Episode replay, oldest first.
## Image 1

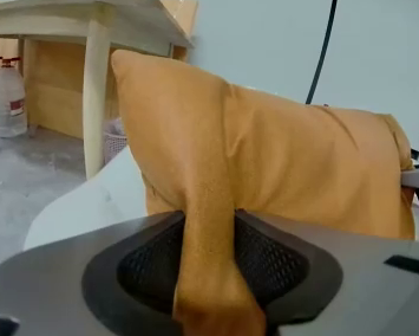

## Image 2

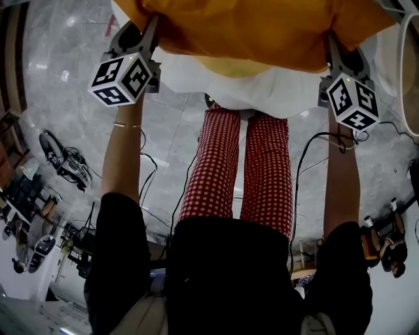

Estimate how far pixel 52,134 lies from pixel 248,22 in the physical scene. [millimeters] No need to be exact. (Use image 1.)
1579
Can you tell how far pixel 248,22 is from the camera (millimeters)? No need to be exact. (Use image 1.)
891
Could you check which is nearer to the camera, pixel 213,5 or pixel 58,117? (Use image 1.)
pixel 213,5
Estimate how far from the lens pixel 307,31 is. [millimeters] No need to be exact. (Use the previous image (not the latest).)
888
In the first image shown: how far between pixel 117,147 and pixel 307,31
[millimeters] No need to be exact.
1389
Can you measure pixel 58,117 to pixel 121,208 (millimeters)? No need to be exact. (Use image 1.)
1235
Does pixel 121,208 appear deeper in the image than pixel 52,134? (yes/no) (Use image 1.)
No
